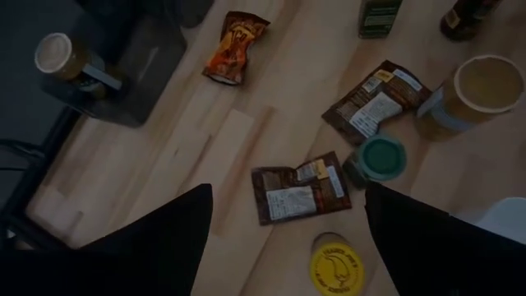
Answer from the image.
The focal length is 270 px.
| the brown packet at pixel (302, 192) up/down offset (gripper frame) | 11.6 cm down |
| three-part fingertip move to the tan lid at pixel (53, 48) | 29.0 cm left / 6.3 cm up / 27.5 cm forward |
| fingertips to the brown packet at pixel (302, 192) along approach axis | 21.2 cm |
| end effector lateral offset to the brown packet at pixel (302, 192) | 3.7 cm right |
